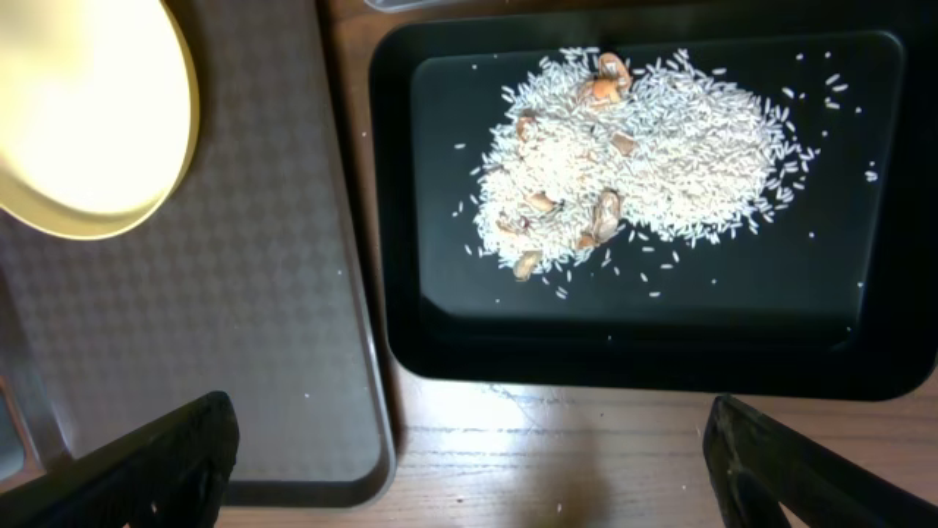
from the fingertips, is the yellow plate @ (98, 88) under 50 centimetres away
yes
